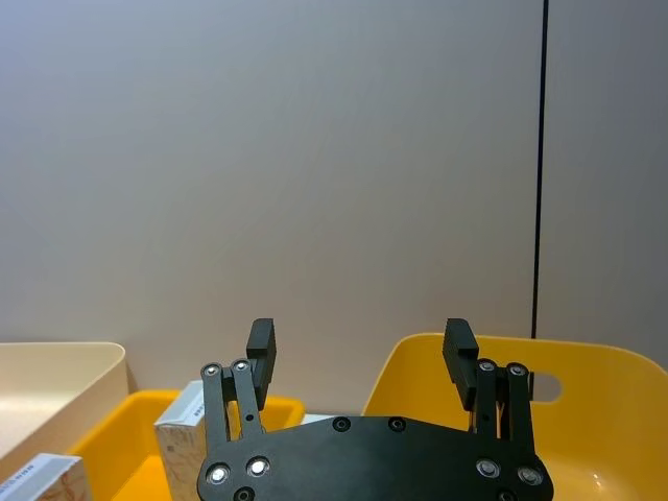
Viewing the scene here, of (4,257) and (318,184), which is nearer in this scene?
(318,184)

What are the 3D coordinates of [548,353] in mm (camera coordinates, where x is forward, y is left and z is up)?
(356, -186, -90)

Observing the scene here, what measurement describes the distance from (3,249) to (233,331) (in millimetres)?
308

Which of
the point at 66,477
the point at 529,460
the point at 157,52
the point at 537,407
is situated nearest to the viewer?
the point at 529,460

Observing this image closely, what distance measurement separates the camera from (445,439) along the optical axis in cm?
11.6

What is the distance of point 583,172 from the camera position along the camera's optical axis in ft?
1.174

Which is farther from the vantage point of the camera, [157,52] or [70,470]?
[157,52]

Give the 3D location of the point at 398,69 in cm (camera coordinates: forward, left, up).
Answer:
(36.6, -5.6, 16.2)

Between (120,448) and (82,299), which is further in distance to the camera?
(82,299)

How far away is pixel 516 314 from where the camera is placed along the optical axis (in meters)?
0.402

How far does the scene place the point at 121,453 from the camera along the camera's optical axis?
37.1cm

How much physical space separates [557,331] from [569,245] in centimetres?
8.7

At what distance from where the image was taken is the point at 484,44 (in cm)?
34.7

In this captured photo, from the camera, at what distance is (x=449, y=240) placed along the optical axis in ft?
1.301

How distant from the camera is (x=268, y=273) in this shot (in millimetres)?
441

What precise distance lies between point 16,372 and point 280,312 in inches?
14.01

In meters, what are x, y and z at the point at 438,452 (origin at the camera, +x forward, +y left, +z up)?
(0.112, -0.028, -0.056)

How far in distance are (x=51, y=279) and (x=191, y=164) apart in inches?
9.65

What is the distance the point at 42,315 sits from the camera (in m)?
0.514

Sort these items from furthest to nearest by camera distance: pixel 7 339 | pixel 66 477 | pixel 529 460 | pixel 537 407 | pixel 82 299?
1. pixel 7 339
2. pixel 82 299
3. pixel 537 407
4. pixel 66 477
5. pixel 529 460

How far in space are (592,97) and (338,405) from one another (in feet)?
1.288

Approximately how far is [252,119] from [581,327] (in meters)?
0.378

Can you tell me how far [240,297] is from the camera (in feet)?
1.490
